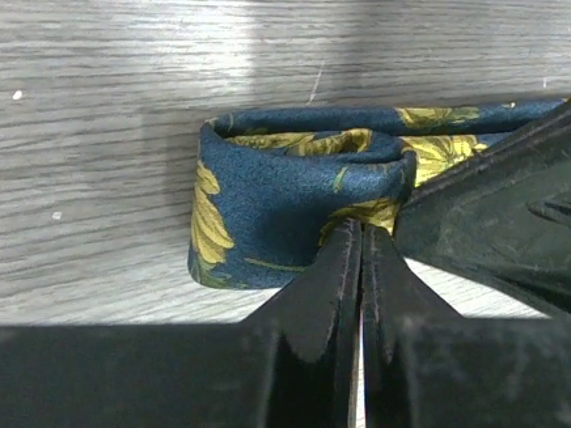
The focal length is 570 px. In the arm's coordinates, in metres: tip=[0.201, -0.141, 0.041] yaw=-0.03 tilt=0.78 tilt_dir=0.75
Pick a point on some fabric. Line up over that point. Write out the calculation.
Fabric: pixel (301, 168)
Where the gripper would land: (303, 196)
Error right in the image ≈ -0.018 m
Error up in the image ≈ 0.023 m
Image right, in the arm's axes = (cos(yaw), sin(yaw)) = (cos(-0.03), sin(-0.03)) = (1.000, -0.030)
Image up, in the arm's axes = (-sin(yaw), cos(yaw)) = (0.030, 1.000)
Move = error right × image right + error up × image up = -0.018 × (1.000, -0.030) + 0.023 × (0.030, 1.000) = (-0.017, 0.024) m
New position = tip + move = (0.201, -0.141) + (-0.017, 0.024) = (0.184, -0.117) m
Length of the move = √((-0.017)² + 0.024²) = 0.029 m
Lined up to begin with (within 0.02 m)? 0.029 ≥ 0.02, so no
